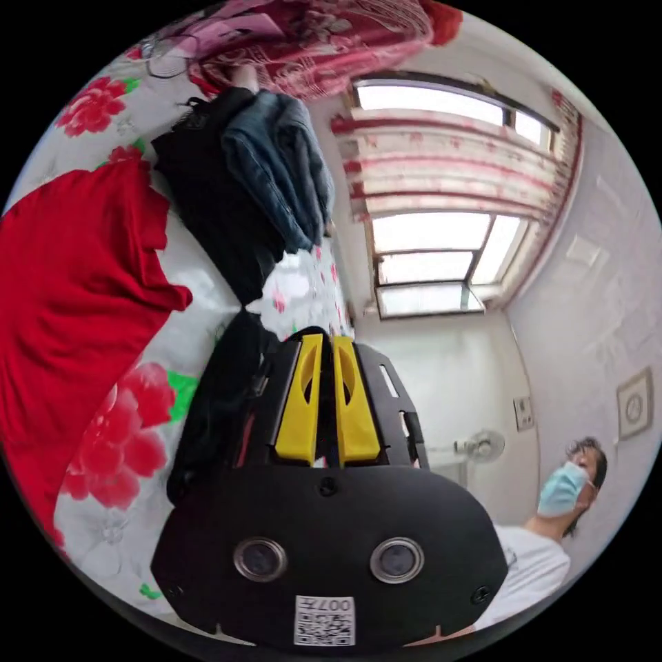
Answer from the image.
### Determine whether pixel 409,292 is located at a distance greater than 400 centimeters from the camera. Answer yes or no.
No

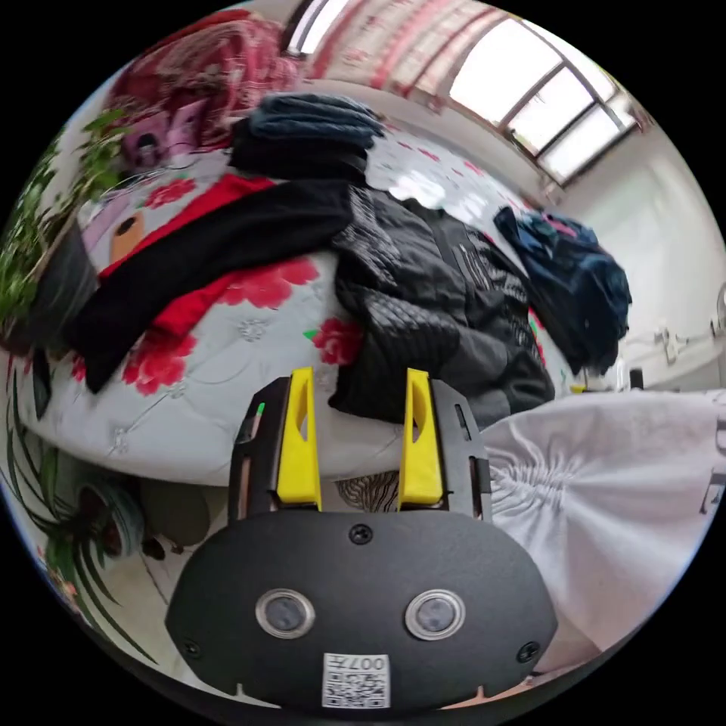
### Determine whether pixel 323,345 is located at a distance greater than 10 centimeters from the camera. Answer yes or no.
Yes

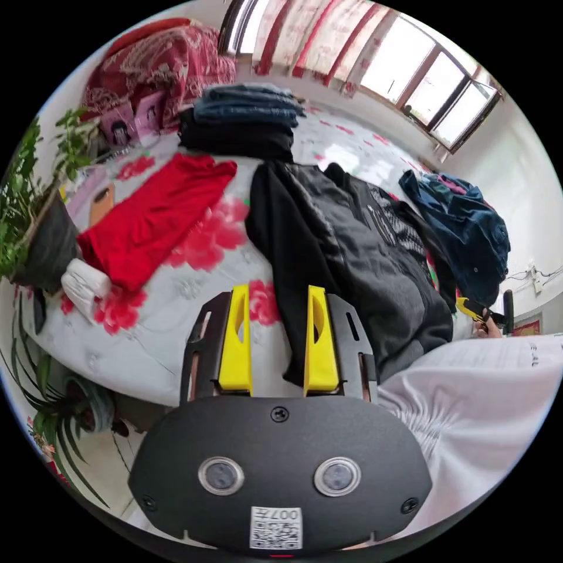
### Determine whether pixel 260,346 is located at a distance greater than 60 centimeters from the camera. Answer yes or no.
No

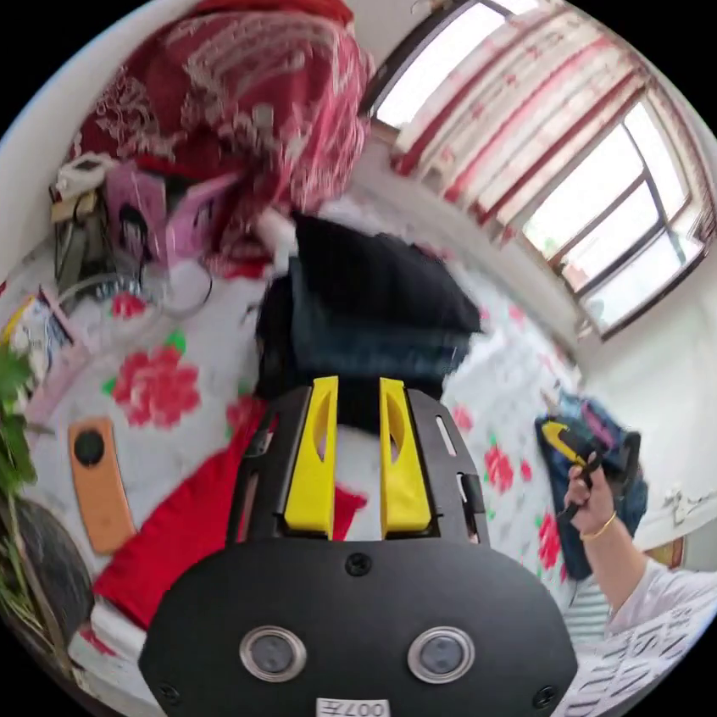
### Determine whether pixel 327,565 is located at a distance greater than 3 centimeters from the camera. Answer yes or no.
Yes

